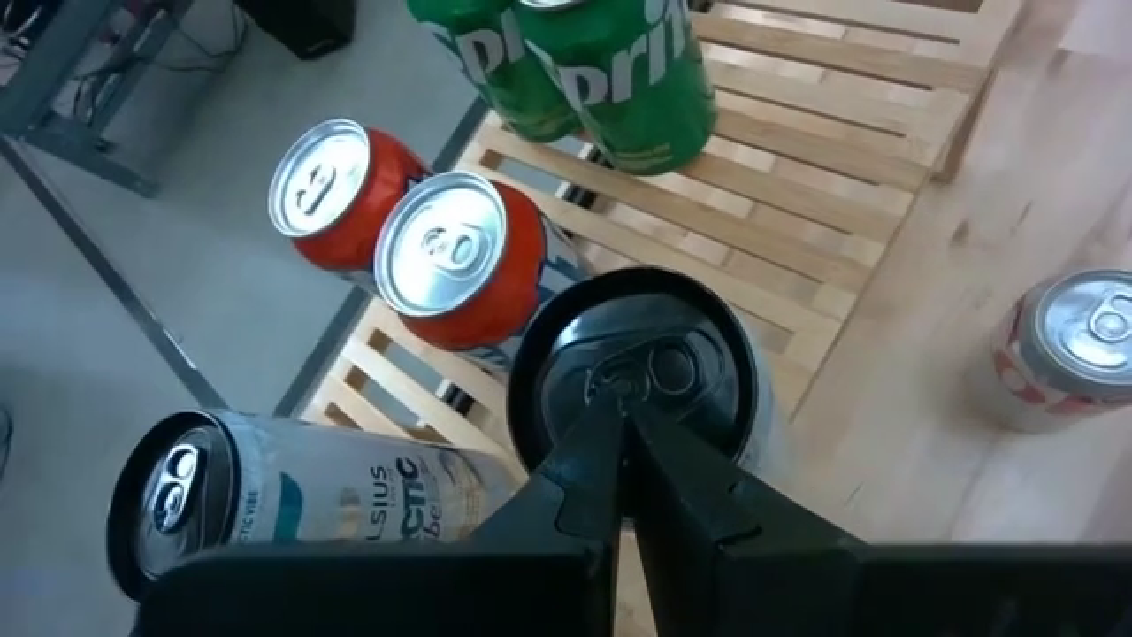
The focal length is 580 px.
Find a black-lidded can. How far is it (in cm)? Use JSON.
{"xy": [237, 478], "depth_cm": 15.6}
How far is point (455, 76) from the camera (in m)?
1.861
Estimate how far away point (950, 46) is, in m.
0.271
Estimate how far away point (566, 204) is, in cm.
32.8
